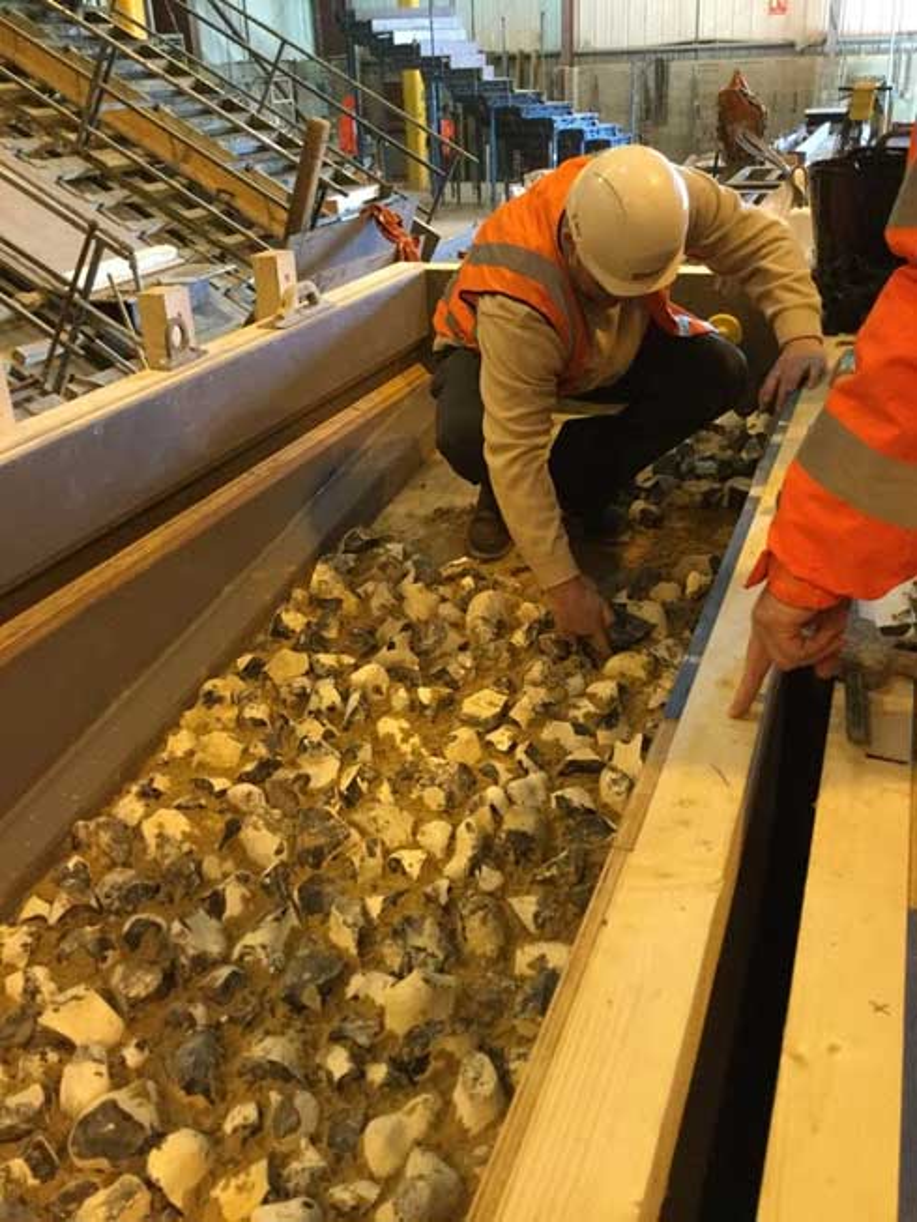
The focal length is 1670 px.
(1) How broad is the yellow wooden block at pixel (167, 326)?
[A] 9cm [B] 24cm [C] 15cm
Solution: [A] 9cm
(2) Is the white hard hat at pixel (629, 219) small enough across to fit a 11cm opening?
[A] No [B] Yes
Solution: [A] No
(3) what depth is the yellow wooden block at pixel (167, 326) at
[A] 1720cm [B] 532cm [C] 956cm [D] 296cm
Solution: [D] 296cm
